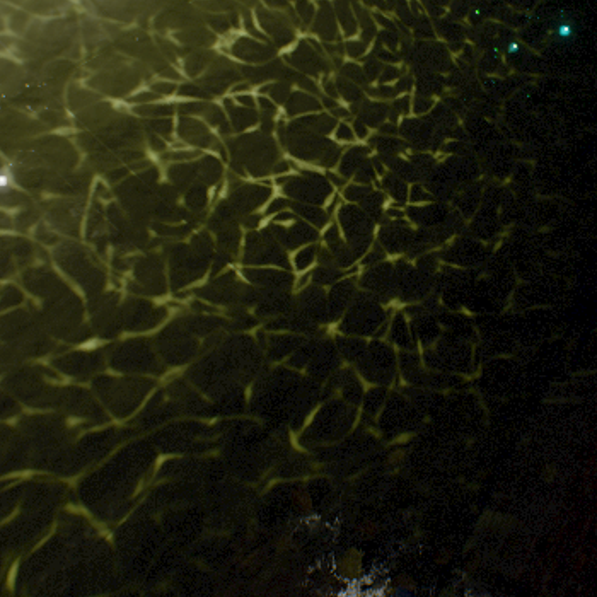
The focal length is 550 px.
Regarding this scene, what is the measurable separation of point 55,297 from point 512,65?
27.9 feet

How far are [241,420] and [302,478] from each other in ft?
3.28

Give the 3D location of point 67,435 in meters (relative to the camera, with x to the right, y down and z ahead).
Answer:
(-2.41, 1.39, 6.83)

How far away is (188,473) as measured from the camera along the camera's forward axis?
6894mm

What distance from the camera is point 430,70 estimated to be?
879 cm

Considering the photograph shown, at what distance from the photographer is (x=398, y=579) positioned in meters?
3.23

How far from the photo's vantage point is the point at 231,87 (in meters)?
7.97

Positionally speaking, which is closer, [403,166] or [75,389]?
[75,389]

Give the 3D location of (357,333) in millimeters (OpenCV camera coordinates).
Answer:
(835, 430, 7543)

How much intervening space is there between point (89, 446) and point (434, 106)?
22.5 feet

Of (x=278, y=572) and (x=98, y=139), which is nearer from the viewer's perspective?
(x=278, y=572)

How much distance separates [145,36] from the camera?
759 cm

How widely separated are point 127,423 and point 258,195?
3.22m

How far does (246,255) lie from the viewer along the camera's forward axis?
7450mm

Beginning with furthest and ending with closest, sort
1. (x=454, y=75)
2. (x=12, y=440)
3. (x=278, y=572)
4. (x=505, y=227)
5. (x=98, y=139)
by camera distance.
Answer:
1. (x=454, y=75)
2. (x=505, y=227)
3. (x=98, y=139)
4. (x=12, y=440)
5. (x=278, y=572)

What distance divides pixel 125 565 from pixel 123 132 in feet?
16.2

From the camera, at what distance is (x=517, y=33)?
9748 millimetres

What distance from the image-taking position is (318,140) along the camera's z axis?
8197 millimetres

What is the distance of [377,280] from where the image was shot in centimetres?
786

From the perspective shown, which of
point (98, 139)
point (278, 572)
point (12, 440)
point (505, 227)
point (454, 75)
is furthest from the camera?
point (454, 75)

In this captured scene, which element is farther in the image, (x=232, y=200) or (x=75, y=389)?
(x=232, y=200)

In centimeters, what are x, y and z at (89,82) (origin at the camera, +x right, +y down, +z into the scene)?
(-266, -284, 730)

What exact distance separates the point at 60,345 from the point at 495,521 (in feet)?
17.4
